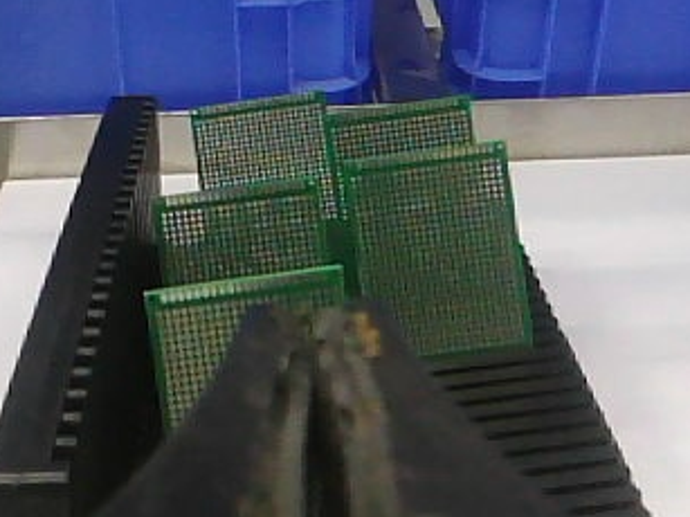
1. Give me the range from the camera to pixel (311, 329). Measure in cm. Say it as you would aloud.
twelve centimetres
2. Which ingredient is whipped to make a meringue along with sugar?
Egg whites.
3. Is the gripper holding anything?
No, the gripper does not appear to be holding anything.
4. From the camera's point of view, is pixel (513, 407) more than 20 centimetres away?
yes
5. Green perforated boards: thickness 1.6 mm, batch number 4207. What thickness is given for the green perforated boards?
The thickness given is 1.6 mm.
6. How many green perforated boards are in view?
There are five green perforated boards in view.
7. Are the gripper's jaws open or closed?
Closed, or very nearly so.
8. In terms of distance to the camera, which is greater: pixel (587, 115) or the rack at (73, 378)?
pixel (587, 115)
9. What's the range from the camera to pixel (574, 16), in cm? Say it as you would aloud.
sixty centimetres
